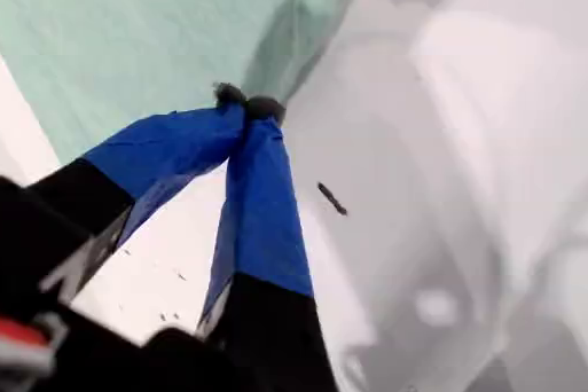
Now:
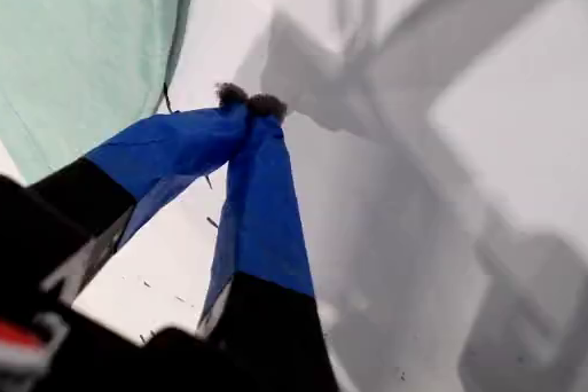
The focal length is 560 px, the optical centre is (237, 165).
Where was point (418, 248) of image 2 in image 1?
[459, 309]
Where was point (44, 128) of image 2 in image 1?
[90, 116]
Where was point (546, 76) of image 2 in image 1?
out of view
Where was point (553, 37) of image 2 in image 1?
out of view
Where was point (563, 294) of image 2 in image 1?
[562, 363]
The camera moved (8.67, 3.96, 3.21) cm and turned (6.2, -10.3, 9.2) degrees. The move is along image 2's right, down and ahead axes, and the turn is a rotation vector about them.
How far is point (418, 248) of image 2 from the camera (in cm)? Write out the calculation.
Same point in image 1: (459, 309)
Lens distortion: small
With the camera's turn undone = (459, 309) rotated by (-6.2, 10.3, -9.2) degrees = (625, 342)
Shift in x = 625 − 418 = 207 px
Pixels from centre = 625 − 237 = 388 px
Depth = (focal length × move right − pixels from centre × move ahead) / shift = (560 × 8.67 − 388 × 3.21) / 207 = (4855.2 − 1245.48) / 207 = 3609.72 / 207 = 17.4 cm
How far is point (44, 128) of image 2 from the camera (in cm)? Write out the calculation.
Same point in image 1: (90, 116)
Lens distortion: small
With the camera's turn undone = (90, 116) rotated by (-6.2, 10.3, -9.2) degrees = (193, 193)
Shift in x = 193 − 44 = 149 px
Pixels from centre = 193 − 237 = -44 px
Depth = (focal length × move right − pixels from centre × move ahead) / shift = (560 × 8.67 − (-44) × 3.21) / 149 = (4855.2 − (-141.24)) / 149 = 4996.44 / 149 = 33.5 cm
